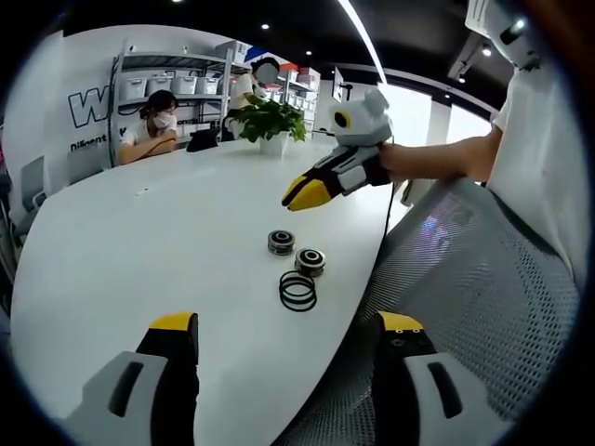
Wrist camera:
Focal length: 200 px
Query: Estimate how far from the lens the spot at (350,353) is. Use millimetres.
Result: 168 mm
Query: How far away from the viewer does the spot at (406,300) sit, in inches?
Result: 7.5 in
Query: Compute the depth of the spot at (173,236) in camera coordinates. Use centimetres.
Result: 29.0 cm
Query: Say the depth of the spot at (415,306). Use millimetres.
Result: 170 mm
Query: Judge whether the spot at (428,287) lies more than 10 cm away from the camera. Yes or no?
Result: yes
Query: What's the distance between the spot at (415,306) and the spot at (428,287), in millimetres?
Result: 26 mm
